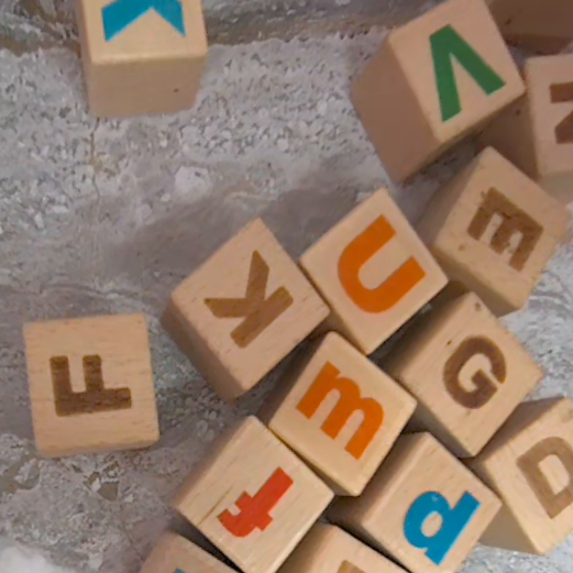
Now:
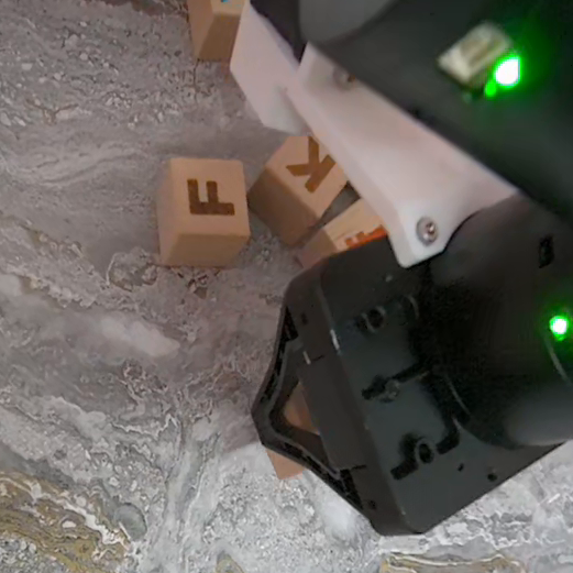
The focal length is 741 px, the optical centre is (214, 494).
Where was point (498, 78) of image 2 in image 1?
moved
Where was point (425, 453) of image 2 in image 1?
moved
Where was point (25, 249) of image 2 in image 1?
out of view
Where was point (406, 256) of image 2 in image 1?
moved
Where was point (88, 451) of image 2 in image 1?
out of view
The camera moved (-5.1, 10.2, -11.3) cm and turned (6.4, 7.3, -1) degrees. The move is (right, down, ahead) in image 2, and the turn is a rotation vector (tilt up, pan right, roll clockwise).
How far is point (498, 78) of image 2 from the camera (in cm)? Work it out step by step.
Same point in image 1: it moved, so can't triangulate
Estimated depth ≈ 9.1 cm
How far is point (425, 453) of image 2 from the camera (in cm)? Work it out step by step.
Same point in image 1: it moved, so can't triangulate
Estimated depth ≈ 18.9 cm
